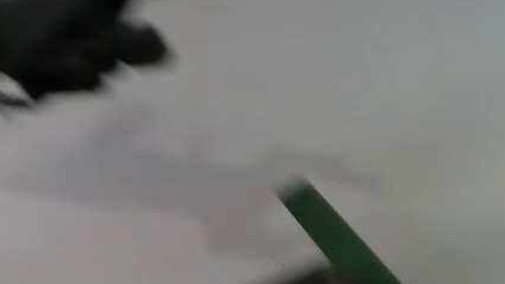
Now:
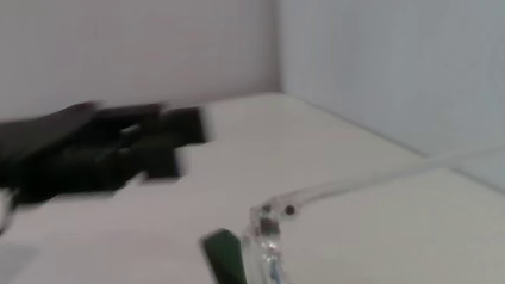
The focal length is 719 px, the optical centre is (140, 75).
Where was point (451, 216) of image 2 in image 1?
out of view
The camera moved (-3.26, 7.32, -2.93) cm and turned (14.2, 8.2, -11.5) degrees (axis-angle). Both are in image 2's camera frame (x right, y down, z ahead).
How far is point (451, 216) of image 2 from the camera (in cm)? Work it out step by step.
In image 1: out of view, so can't triangulate
Estimated depth ≈ 56.5 cm
